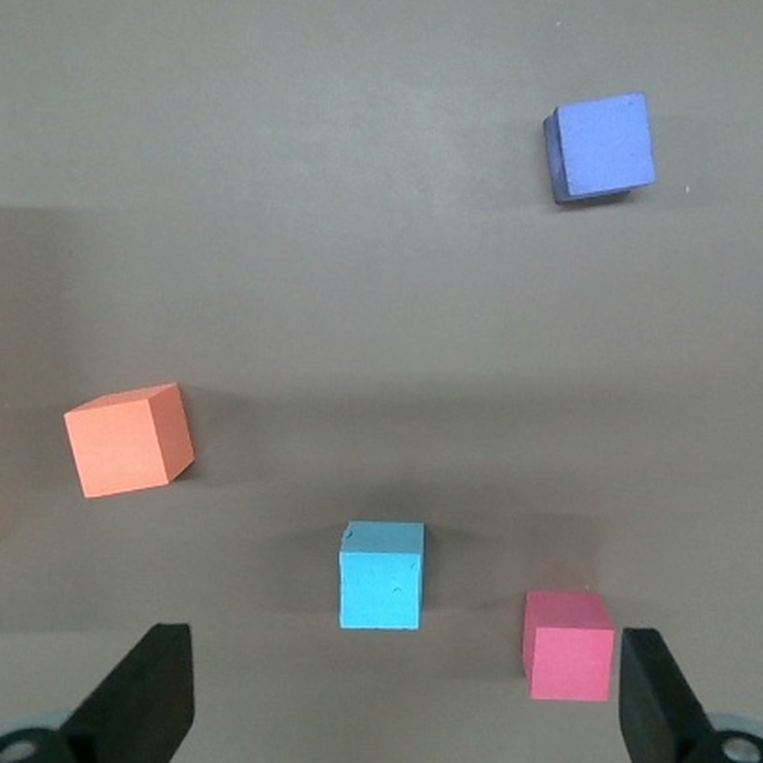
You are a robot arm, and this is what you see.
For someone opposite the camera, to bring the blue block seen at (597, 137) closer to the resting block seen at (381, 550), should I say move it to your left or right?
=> Right.
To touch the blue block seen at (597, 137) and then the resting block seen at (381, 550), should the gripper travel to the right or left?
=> Left.
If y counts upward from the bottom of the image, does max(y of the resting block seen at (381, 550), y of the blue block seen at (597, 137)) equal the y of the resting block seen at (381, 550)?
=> No.
